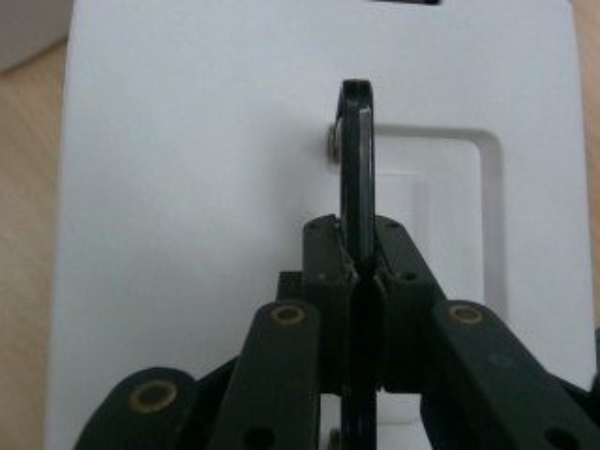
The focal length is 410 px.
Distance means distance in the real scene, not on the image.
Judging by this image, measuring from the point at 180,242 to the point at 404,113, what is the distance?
0.099 m

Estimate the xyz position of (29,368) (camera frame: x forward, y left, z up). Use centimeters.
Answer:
(20.1, 13.1, -7.0)

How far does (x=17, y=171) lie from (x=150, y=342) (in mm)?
139

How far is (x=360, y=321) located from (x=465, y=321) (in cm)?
2.5

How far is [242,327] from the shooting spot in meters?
0.140

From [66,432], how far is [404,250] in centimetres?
11.6

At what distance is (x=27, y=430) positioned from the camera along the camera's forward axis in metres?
0.198

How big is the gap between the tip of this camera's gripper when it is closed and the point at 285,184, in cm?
4.7

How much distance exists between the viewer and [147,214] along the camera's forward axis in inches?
5.43

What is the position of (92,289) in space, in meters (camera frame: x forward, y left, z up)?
(0.132, 0.066, -0.021)

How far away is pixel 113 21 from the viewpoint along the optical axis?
0.475 ft

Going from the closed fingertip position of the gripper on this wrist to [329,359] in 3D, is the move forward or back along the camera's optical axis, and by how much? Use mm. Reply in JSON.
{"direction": "back", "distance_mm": 34}

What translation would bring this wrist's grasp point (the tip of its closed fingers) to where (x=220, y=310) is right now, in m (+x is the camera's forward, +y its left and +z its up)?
(0.027, 0.040, -0.022)

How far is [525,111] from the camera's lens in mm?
166

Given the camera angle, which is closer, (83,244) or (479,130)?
(83,244)

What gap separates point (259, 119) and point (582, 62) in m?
0.207

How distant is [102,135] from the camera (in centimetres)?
13.8

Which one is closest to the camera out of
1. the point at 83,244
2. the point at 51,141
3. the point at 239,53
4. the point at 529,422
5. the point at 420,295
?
the point at 529,422

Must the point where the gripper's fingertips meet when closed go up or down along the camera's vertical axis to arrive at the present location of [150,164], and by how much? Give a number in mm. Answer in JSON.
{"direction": "up", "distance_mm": 27}

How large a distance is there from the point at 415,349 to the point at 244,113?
0.347 feet

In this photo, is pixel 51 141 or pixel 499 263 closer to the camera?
pixel 499 263

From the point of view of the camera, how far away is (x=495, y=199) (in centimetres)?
16.5

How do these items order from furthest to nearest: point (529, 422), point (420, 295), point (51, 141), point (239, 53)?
point (51, 141) → point (239, 53) → point (420, 295) → point (529, 422)

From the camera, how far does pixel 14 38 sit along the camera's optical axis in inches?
8.60

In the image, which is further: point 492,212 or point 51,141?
point 51,141

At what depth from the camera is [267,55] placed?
155 millimetres

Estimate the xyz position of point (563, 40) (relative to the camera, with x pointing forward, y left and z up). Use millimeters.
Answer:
(168, -112, 79)
